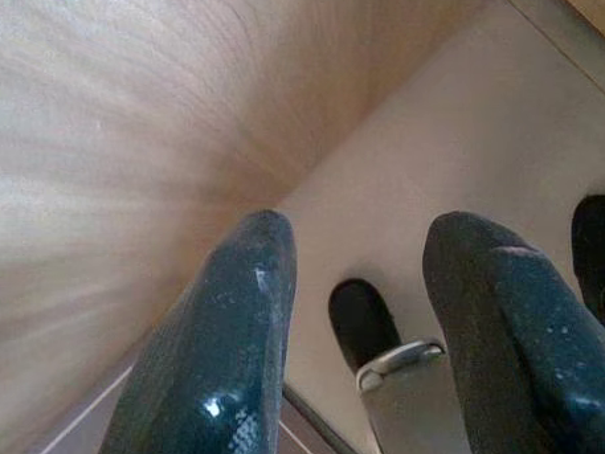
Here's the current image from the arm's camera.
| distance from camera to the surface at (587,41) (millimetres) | 599 |
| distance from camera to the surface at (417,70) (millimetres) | 621 |
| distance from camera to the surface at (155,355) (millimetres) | 63 |
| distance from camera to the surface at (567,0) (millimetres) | 597 |
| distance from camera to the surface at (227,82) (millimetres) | 207 |
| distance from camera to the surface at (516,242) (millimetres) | 78 |
